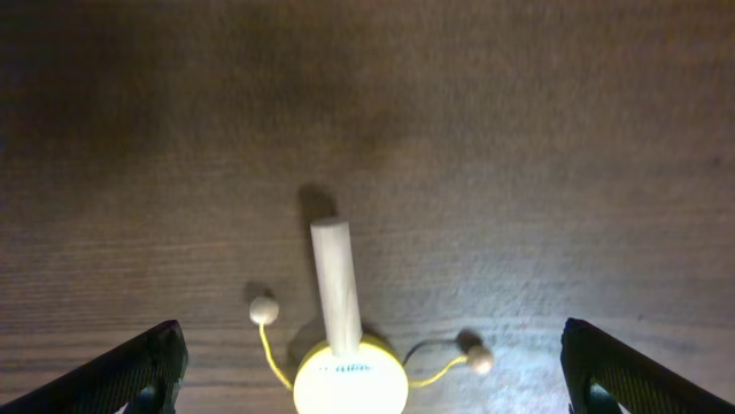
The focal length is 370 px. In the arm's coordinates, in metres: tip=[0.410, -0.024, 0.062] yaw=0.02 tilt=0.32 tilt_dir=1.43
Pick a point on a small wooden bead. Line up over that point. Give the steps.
Small wooden bead: at (264, 306)
Going straight down, the gripper lands at: (356, 275)
Gap right in the picture ≈ -0.040 m
Gap up in the picture ≈ -0.016 m
Picture right, in the arm's axes = (cos(yaw), sin(yaw)) = (cos(0.02), sin(0.02)) = (1.000, 0.020)
Picture up, in the arm's axes = (-sin(yaw), cos(yaw)) = (-0.020, 1.000)
Move = gap right × picture right + gap up × picture up = -0.040 × (1.000, 0.020) + (-0.016) × (-0.020, 1.000) = (-0.040, -0.017) m
New position = tip + move = (0.410, -0.024) + (-0.040, -0.017) = (0.370, -0.041) m
Distance to move = √((-0.040)² + (-0.017)²) = 0.043 m
Already lined up (within 0.02 m)? 0.043 ≥ 0.02, so no
